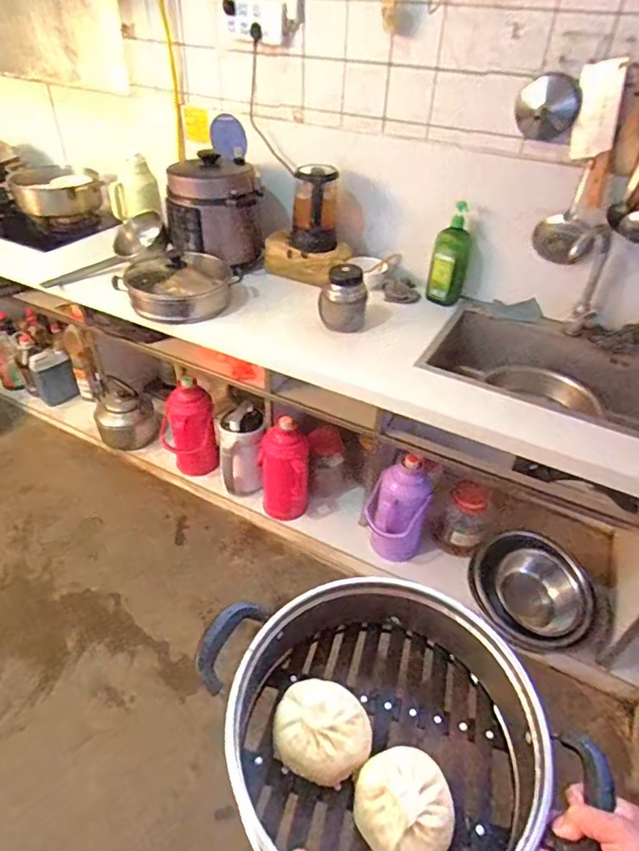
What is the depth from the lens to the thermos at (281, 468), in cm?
164.2
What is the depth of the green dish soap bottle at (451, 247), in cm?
143.5
